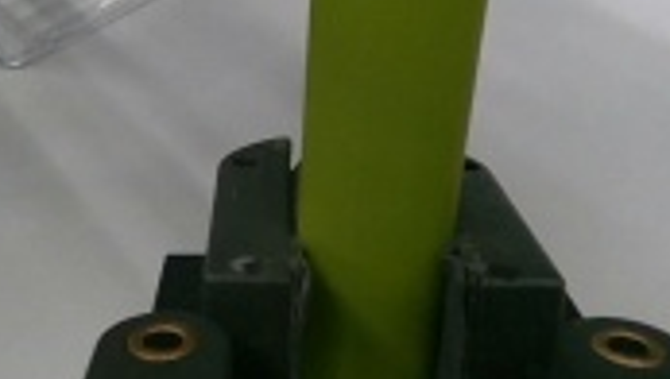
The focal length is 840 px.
Guess how far the spot at (x=261, y=257) is from the lens. Measure in centimeters. Just the number. 7.8
Checking: how far is the spot at (x=571, y=237) from my camera right now (centimeters)? Just the number. 18.9
Find the depth of the spot at (x=249, y=214). Measure in centimeters. Just the number. 8.5
please estimate depth for the spot at (x=532, y=179)
Measure in centimeters. Just the number. 20.0
Based on this photo, what's the distance between the spot at (x=532, y=179) and the spot at (x=571, y=237) (centimeters)? Just the number. 1.8
Determine whether the spot at (x=257, y=245) is positioned farther from the camera than the spot at (x=249, y=71). Return a boolean. False
What's the range from the camera to the spot at (x=509, y=71) (centimeters)? Just the number. 22.4
